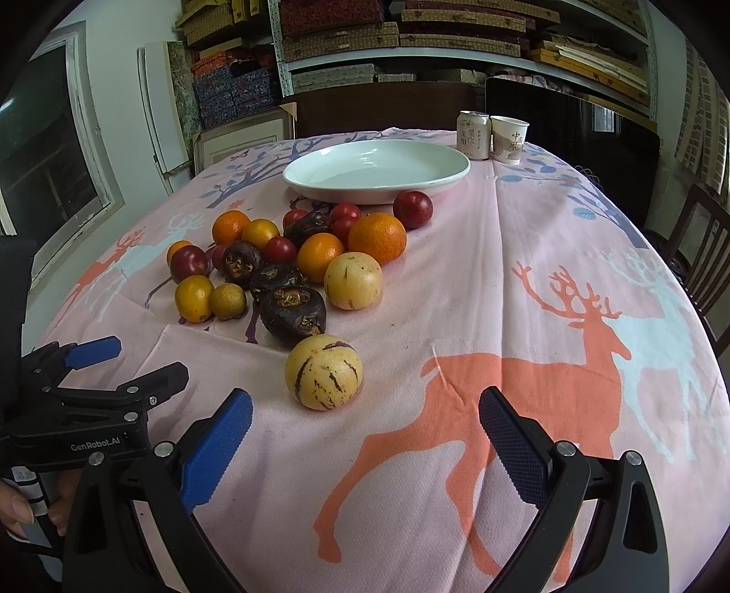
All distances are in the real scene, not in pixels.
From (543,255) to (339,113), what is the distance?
1.216m

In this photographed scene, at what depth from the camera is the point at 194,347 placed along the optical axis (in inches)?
7.22

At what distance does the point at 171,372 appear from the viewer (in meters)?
0.135

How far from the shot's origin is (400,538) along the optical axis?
9.0 centimetres

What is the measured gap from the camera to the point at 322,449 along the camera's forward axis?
0.412 feet

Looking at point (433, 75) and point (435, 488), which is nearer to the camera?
point (435, 488)

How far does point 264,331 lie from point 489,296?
164 mm

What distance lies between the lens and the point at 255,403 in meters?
0.149

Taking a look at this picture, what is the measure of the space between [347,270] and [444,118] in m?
1.179

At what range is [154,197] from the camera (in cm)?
107.0

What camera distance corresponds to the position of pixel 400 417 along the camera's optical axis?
0.134 meters

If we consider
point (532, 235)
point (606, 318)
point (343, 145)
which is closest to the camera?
point (606, 318)

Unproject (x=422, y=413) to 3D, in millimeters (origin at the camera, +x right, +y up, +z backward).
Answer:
(28, -52, -135)

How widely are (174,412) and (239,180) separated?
18.34 inches

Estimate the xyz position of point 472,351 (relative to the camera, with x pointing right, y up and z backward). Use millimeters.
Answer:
(63, -24, -159)

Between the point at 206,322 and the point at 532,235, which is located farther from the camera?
the point at 532,235

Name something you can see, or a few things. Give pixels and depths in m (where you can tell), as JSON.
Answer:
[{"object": "striped yellow melon", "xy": [324, 372], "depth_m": 0.130}, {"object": "paper cup", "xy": [509, 138], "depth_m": 0.373}, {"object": "drink can", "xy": [473, 135], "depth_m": 0.396}, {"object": "wooden chair", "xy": [703, 256]}, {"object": "empty white oval plate", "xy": [377, 170], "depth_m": 0.389}]

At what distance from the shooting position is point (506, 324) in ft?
0.561
